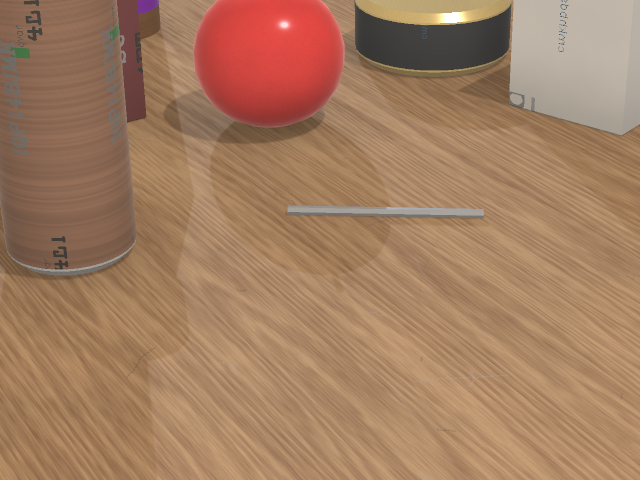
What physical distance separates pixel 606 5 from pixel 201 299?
24.8 centimetres

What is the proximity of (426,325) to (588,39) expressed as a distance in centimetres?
21.1

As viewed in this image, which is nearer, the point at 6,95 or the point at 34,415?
the point at 34,415

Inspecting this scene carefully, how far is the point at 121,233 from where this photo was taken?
1.862ft

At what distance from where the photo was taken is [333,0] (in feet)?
2.86

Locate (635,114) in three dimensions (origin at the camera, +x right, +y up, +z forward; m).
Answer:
(0.152, 0.060, 0.684)

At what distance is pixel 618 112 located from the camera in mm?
676

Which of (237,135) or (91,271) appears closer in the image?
(91,271)

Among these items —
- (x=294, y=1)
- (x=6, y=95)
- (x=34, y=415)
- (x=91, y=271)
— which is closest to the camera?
(x=34, y=415)

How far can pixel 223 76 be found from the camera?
66.3 cm

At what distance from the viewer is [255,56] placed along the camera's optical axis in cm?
65.4

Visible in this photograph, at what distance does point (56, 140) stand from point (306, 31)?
166 mm

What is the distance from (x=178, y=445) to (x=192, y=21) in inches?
16.85

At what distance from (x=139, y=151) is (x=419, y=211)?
14.8cm

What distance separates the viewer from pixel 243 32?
656 millimetres

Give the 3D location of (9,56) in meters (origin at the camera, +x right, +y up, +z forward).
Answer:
(-0.114, 0.067, 0.522)

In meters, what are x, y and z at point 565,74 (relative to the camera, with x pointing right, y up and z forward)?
(0.119, 0.080, 0.688)

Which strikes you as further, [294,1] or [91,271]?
[294,1]

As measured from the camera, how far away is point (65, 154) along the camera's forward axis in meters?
0.54

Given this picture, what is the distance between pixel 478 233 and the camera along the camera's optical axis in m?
0.59

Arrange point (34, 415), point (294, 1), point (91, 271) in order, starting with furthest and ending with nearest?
point (294, 1) > point (91, 271) > point (34, 415)

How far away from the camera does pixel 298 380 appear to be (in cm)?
49.6

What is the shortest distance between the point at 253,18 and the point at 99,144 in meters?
0.14
